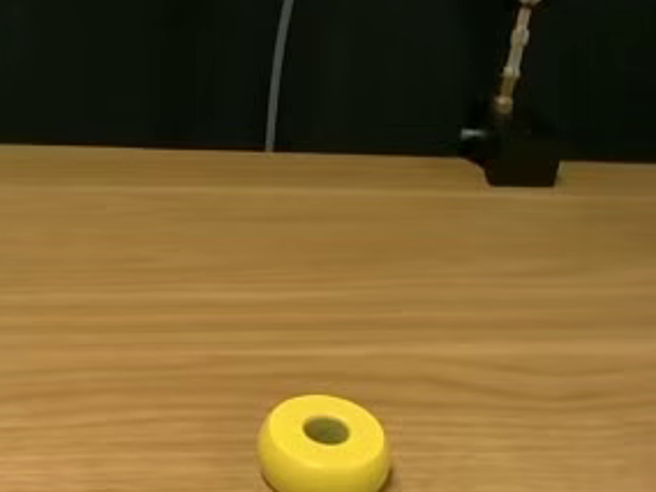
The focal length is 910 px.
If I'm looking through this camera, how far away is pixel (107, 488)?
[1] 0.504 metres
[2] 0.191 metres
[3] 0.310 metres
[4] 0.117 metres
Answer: [3]
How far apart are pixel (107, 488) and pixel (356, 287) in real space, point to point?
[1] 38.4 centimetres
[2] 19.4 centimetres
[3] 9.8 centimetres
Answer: [2]
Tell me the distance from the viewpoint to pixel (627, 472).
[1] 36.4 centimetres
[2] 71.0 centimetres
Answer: [1]
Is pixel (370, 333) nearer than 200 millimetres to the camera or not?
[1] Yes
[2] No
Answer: [2]
